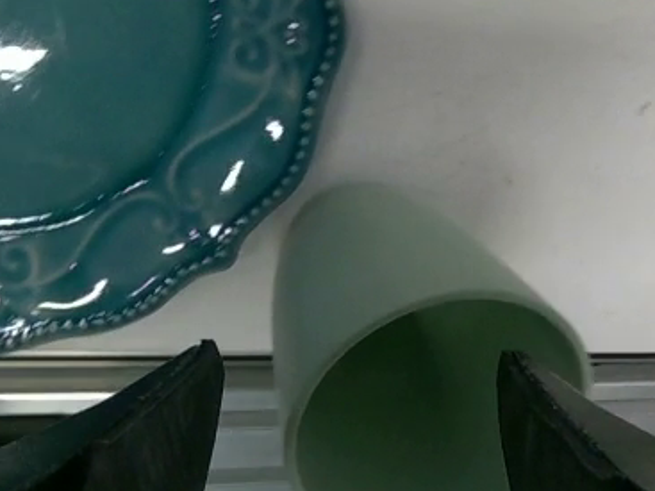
> What distance separates the pale green cup from the camera?
1. 338 mm 2. 221 mm
2
> how far ahead of the gripper tips is the teal plate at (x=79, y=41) along its axis
1. 46 mm 2. 96 mm 3. 67 mm
2
> To center the gripper on the pale green cup, go left or right?
1. left 2. right
2
> distance left right from fingers to the teal plate?
1. 83 mm left 2. 83 mm right
1
